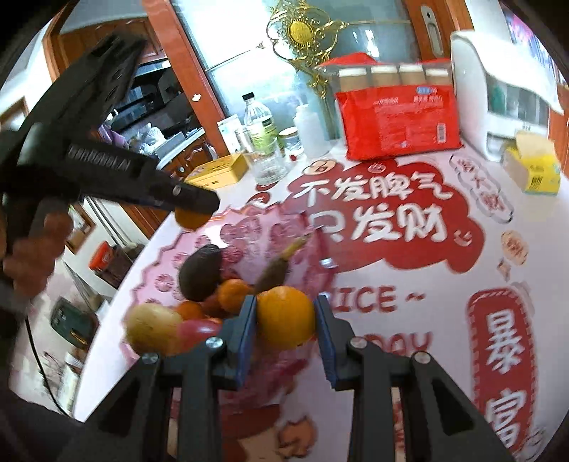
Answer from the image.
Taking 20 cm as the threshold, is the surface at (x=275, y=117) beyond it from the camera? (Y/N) Y
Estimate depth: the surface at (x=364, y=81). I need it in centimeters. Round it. 30 cm
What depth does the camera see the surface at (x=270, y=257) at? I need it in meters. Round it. 0.28 m
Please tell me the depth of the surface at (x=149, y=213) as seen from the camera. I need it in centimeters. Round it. 113 cm
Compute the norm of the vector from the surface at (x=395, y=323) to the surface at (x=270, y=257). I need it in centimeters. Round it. 17 cm
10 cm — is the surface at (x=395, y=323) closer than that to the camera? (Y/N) N
